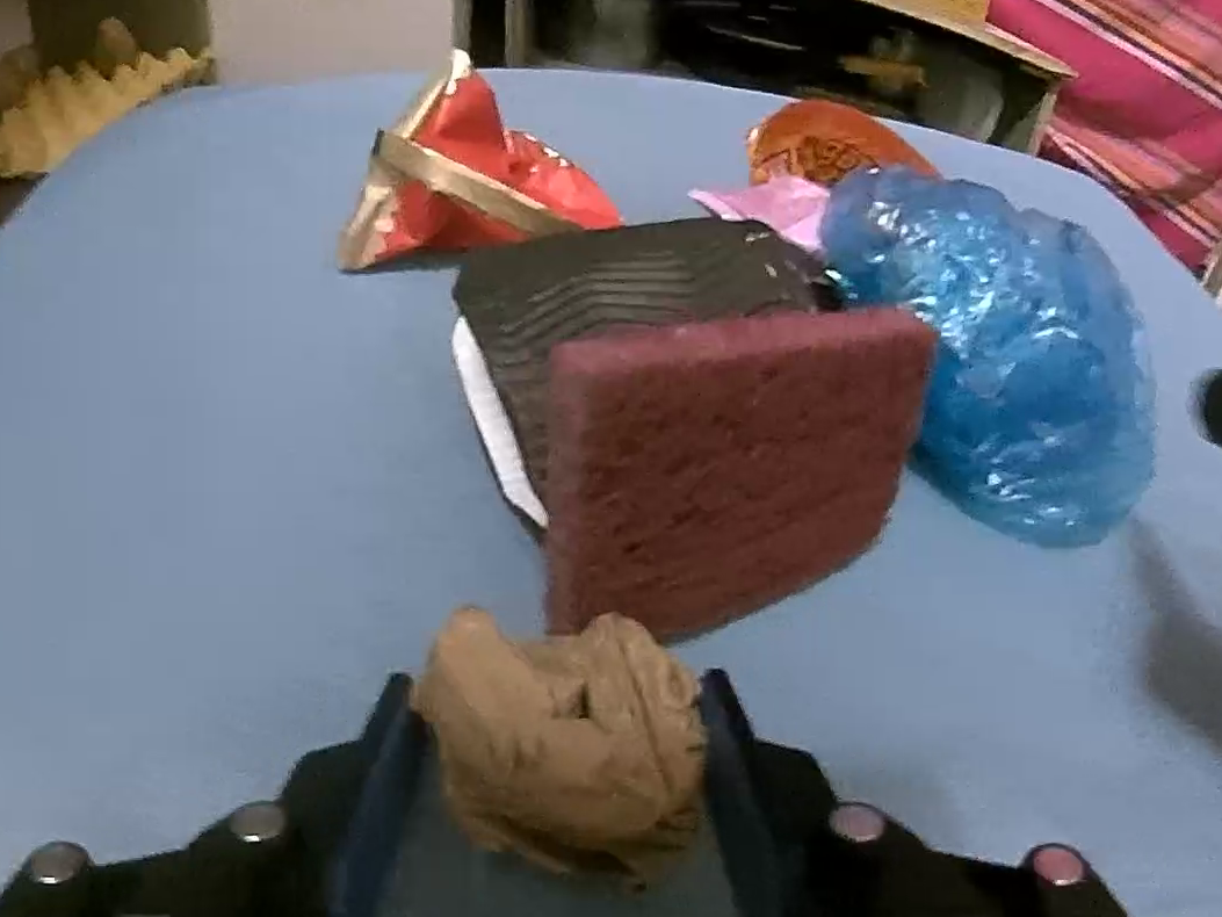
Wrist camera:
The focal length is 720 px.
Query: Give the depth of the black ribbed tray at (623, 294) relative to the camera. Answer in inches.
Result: Somewhere near 5.5 in.
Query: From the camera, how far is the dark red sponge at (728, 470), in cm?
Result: 12.5 cm from the camera.
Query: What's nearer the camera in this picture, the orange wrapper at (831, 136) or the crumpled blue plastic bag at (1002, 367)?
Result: It's the crumpled blue plastic bag.
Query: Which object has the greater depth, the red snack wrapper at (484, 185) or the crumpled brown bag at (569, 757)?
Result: It's the red snack wrapper.
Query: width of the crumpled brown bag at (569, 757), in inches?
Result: I'd estimate 1.6 in.
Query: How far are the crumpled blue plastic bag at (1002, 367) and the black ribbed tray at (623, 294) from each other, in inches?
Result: They're about 3.8 in apart.
